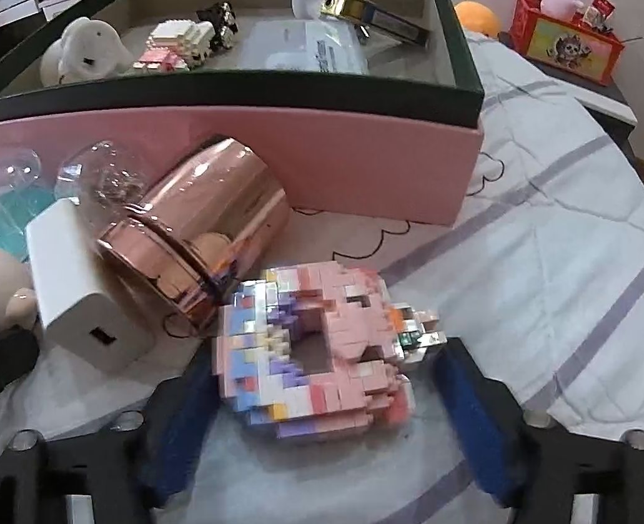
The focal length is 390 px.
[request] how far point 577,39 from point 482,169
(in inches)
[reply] Estimated: 41.8 inches.
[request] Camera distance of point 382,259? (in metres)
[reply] Looks like 0.137 metres.
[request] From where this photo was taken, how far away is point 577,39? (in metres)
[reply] Around 0.772 metres.
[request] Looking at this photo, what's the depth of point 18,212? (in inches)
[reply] About 5.8 inches from the camera.
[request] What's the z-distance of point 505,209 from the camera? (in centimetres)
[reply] That's 14.9 centimetres.
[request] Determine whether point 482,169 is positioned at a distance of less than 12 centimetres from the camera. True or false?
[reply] false
